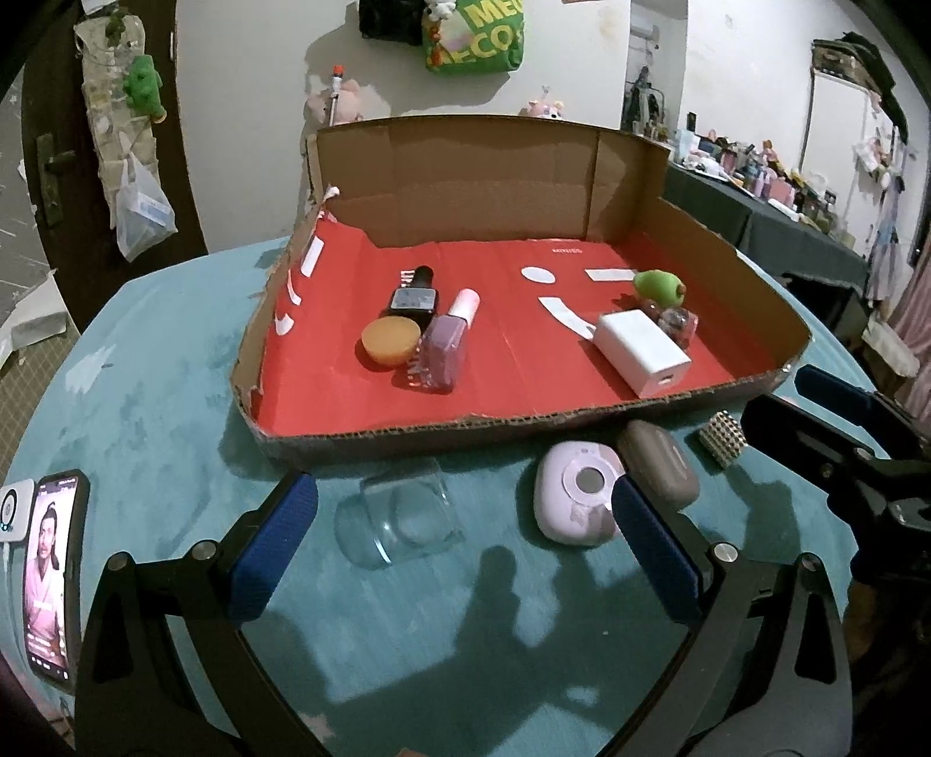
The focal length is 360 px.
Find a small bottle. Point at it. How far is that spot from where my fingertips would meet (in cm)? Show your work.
Where the fingertips would meet: pixel (461, 465), depth ≈ 13.1 cm
Small bottle: pixel (441, 353), depth ≈ 19.7 cm
Ahead = object depth - fingertip depth = 19.7 - 13.1 = 6.6 cm
Right of the fingertips ≈ -1.1 cm
Down from the fingertips ≈ -4.5 cm
Total distance = √(ahead² + right² + down²) = √(6.6² + (-1.1)² + (-4.5)²) = 8.1 cm
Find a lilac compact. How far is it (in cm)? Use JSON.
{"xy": [576, 474], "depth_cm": 15.1}
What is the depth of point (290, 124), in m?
0.97
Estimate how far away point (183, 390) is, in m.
0.21
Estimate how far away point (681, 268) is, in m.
0.31
